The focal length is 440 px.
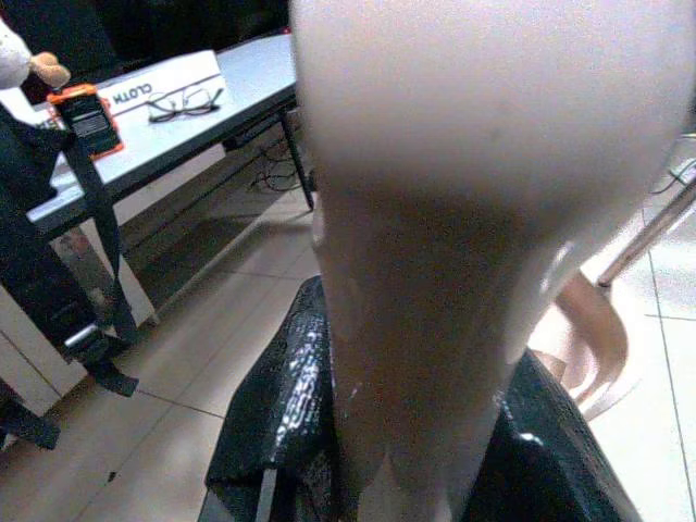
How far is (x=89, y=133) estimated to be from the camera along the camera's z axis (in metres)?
0.59

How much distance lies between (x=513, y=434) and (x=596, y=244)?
30 mm

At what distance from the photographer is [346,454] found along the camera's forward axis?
62mm

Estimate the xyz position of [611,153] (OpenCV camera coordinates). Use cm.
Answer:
(3.3, -1.4, 5.6)

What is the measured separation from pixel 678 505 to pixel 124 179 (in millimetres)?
937

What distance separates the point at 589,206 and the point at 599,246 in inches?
0.45

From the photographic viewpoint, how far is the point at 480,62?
0.05 m

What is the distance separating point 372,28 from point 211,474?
6.1 cm

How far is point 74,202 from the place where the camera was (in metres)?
0.49

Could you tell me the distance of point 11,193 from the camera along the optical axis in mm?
455

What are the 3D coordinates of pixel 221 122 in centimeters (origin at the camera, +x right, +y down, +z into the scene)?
(-19.0, -20.2, 63.7)

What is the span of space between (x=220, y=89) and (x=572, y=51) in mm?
878

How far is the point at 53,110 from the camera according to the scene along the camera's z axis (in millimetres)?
580

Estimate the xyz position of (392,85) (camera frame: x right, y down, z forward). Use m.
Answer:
(0.005, -0.021, 0.054)

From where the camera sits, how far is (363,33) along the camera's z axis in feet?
0.17

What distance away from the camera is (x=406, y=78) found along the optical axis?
5.3 centimetres

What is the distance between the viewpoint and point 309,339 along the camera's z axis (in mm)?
67

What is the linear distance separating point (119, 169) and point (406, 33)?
1.937 feet
